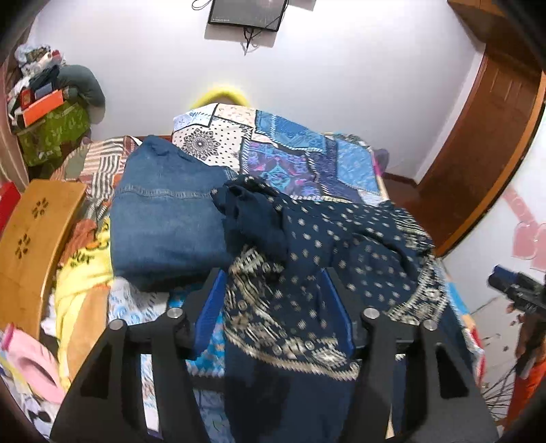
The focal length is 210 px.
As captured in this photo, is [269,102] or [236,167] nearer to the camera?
[236,167]

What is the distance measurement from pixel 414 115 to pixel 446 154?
0.592 m

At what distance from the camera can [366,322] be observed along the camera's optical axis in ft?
0.223

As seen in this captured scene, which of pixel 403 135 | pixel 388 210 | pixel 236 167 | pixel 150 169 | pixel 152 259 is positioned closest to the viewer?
pixel 152 259

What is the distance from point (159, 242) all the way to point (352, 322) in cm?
22.5

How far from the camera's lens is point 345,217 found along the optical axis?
0.373m

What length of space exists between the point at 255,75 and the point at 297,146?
2.639 ft

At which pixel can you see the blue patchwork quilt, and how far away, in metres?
[300, 153], 0.622 metres

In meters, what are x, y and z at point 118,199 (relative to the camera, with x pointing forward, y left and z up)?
(0.234, 0.217, 0.028)

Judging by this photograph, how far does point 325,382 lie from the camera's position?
0.214 metres

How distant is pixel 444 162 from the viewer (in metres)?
1.571

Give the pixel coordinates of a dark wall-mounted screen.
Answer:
(246,13)

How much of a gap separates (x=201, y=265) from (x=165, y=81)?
1302 mm

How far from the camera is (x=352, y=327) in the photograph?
6.8 centimetres

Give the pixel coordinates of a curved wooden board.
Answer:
[30, 238]

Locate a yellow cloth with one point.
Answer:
(78, 283)

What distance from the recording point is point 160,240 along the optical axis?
0.224 m

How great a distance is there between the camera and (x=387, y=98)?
127.2 centimetres

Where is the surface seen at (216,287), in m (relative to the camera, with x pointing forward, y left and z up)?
(0.095, 0.028, -0.033)

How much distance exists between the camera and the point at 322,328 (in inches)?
11.01

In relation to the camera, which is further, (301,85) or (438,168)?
(438,168)
